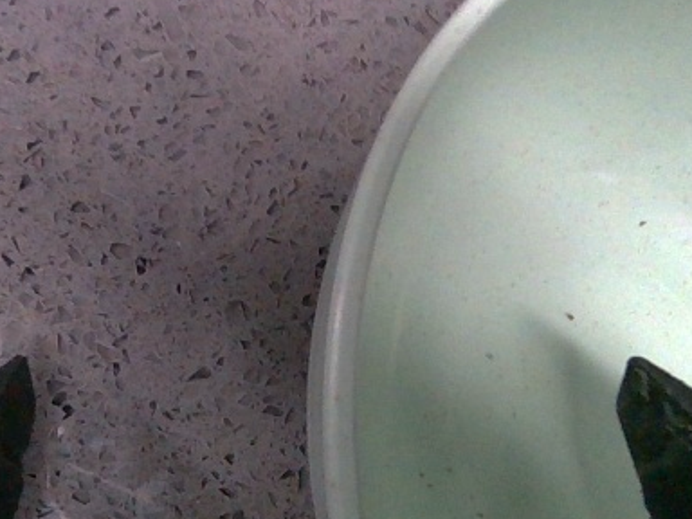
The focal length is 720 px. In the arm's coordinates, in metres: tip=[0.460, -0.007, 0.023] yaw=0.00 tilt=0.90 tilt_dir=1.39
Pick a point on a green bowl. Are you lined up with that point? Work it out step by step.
Green bowl: pixel (595, 181)
Going straight down, the gripper lands at: (274, 392)
Gap right in the image ≈ 0.054 m
Gap up in the image ≈ 0.037 m
Image right, in the arm's axes = (cos(yaw), sin(yaw)) = (cos(0.00), sin(0.00)) = (1.000, 0.000)
Image up, in the arm's axes = (-sin(yaw), cos(yaw)) = (0.000, 1.000)
Move = gap right · image right + gap up · image up = 0.054 · (1.000, 0.000) + 0.037 · (0.000, 1.000) = (0.054, 0.037) m
New position = tip + move = (0.460, -0.007) + (0.054, 0.037) = (0.514, 0.030) m
Distance to move = √(0.054² + 0.037²) = 0.065 m
Lined up (within 0.02 m)? 0.065 ≥ 0.02, so no
